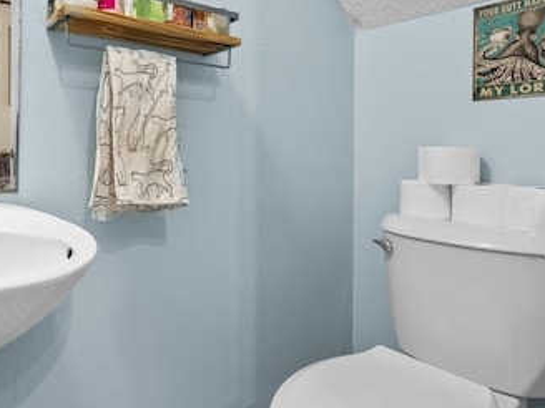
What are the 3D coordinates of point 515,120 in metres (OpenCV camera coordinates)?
(0.60, -0.23, 1.31)

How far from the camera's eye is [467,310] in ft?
3.85

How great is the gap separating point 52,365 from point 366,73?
1276mm

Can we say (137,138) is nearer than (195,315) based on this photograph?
Yes

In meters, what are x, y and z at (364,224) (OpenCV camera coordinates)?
(0.29, 0.06, 1.62)

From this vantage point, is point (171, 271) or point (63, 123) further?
point (171, 271)

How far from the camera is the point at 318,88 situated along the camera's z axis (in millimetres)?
1470

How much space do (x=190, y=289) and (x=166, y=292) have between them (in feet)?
0.24

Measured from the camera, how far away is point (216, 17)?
1.07 meters

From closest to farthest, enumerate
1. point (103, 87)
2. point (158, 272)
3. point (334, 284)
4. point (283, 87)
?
point (103, 87)
point (158, 272)
point (283, 87)
point (334, 284)

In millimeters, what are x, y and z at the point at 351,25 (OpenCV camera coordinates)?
(255, -607, 1561)

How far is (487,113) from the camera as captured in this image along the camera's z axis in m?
1.35

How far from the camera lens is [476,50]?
4.42ft

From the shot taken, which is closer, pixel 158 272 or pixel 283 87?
pixel 158 272

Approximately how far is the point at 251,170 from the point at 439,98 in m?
0.59

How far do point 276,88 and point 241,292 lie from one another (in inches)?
23.7

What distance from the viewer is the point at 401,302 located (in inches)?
50.6

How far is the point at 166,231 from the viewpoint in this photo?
44.8 inches

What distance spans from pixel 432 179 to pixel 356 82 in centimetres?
48

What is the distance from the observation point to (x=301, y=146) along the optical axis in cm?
144

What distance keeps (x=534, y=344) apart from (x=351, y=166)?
0.70m

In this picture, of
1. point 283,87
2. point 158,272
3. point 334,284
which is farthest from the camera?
point 334,284

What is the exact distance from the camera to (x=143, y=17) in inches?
36.3
